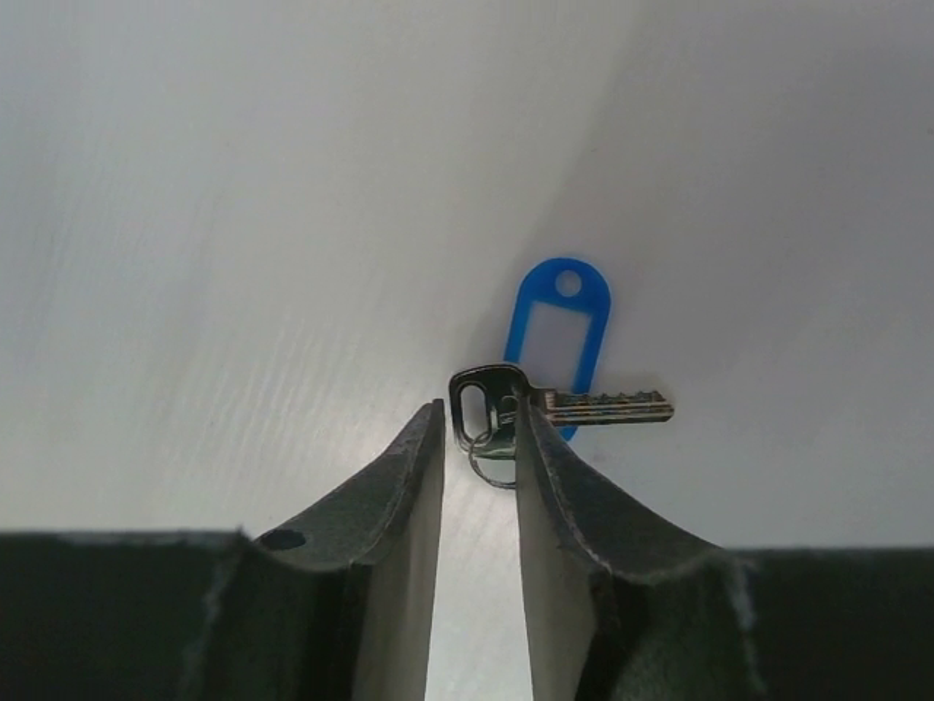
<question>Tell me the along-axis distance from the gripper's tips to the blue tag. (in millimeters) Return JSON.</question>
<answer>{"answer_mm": 27}</answer>
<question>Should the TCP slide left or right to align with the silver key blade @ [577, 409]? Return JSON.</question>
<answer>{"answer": "right"}</answer>
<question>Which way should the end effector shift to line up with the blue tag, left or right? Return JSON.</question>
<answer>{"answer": "right"}</answer>
